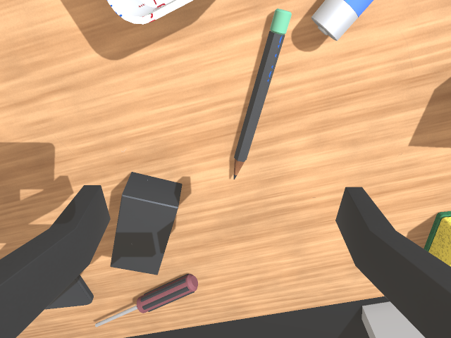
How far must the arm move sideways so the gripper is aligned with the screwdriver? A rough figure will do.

Left by 7 centimetres.

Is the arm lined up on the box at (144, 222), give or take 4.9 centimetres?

Nope.

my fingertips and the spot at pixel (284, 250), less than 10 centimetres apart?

Nope.

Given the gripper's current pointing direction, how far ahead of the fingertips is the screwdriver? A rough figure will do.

10 centimetres.

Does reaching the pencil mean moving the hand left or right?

Right.

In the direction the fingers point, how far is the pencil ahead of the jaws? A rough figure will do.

11 centimetres.

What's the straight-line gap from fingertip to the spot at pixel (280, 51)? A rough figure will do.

13 centimetres.

